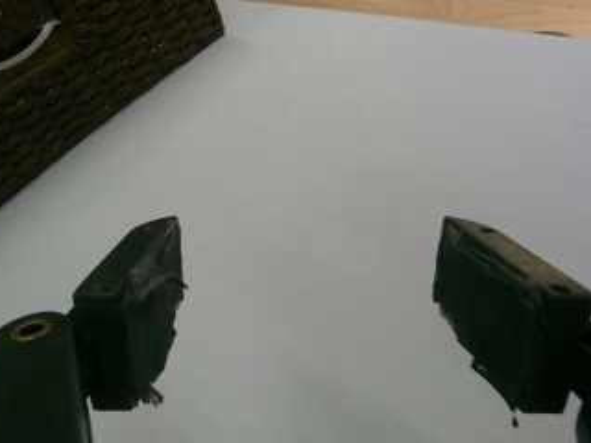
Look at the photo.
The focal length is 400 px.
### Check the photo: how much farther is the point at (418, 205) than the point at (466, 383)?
2.4 inches

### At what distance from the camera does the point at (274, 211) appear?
10.0 inches

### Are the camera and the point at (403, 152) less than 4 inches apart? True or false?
false

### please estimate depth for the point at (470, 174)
9.6 inches

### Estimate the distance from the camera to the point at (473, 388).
6.8 inches

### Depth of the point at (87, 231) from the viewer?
10.9 inches

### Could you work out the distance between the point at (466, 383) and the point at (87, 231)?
9.9 inches

